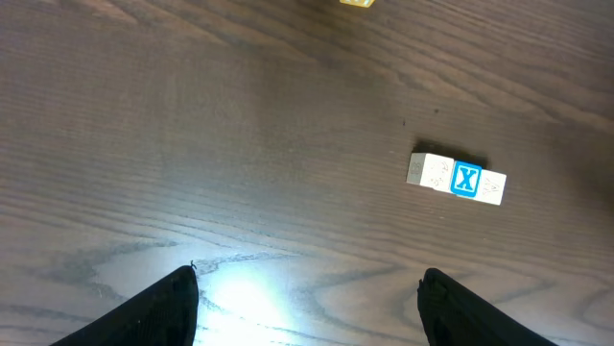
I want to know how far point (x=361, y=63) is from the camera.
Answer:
29.9 cm
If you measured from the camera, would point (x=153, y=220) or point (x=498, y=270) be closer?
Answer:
point (x=153, y=220)
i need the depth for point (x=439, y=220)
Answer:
32.4 cm
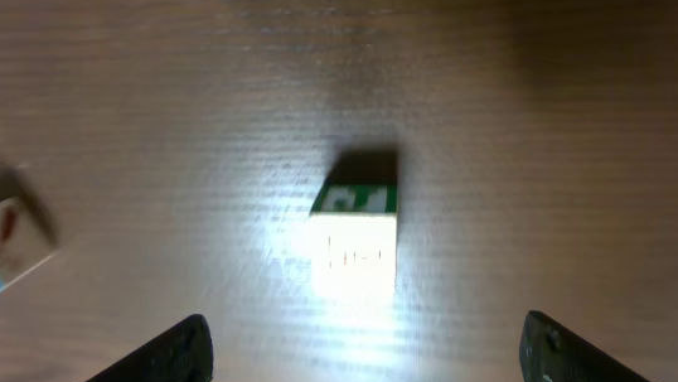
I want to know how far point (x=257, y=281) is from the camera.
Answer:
18.3 cm
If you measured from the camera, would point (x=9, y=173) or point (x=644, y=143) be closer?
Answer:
point (x=644, y=143)
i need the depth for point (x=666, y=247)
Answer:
15.5 cm
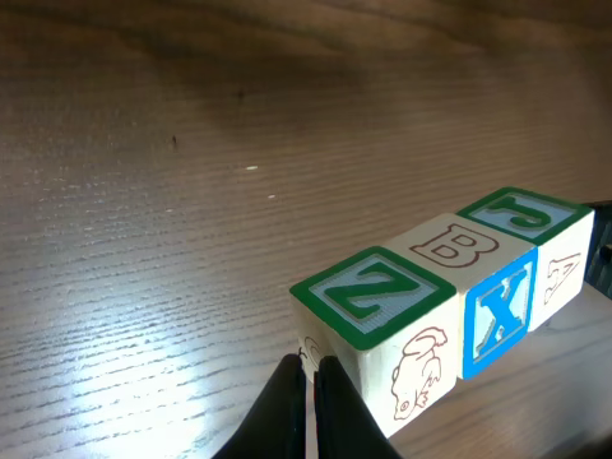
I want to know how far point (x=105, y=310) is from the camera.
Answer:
18.7 cm
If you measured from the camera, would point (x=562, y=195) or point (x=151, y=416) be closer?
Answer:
point (x=151, y=416)
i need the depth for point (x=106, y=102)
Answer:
17.3 cm
